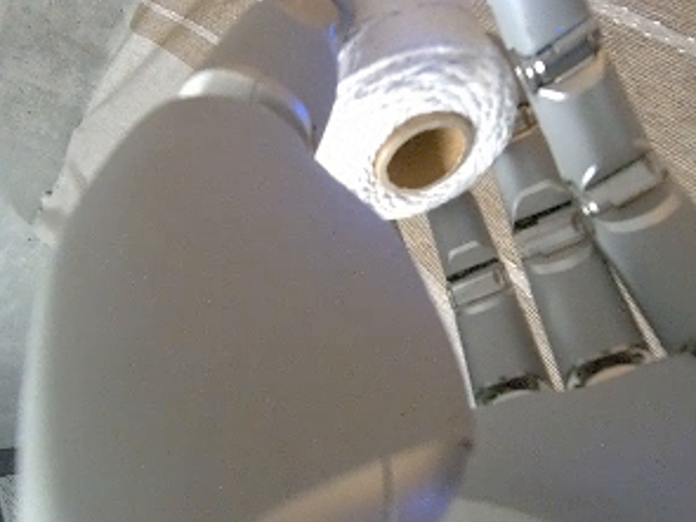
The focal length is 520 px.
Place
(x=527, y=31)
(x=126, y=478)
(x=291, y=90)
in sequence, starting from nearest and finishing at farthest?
(x=126, y=478), (x=291, y=90), (x=527, y=31)

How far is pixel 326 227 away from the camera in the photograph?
0.203 feet

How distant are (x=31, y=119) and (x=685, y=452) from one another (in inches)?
44.07

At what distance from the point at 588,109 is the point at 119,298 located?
0.10 m

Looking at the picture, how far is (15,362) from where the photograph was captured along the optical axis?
1.21 m

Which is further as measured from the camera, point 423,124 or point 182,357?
point 423,124

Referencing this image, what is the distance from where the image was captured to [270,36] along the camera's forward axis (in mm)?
93

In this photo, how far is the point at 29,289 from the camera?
3.742 ft

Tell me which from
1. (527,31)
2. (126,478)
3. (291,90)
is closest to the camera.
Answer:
(126,478)

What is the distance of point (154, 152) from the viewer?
0.06 metres

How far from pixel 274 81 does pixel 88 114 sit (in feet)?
3.37

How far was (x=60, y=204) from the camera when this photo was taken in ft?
3.32

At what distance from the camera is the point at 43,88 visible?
941mm

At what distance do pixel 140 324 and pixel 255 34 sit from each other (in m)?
0.06

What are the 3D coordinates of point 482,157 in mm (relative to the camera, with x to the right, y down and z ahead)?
(33, -24, 130)

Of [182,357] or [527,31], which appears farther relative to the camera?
[527,31]

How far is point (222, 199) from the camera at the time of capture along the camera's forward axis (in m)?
0.06

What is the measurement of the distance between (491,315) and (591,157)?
0.05 m

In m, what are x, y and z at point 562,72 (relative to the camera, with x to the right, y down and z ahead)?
(0.046, -0.037, 0.111)

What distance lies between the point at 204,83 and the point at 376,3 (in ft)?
0.18

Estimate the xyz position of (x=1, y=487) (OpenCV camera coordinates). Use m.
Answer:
(-0.835, 0.502, 1.267)

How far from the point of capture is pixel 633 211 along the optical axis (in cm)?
10.1

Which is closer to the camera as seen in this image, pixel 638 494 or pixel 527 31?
pixel 638 494
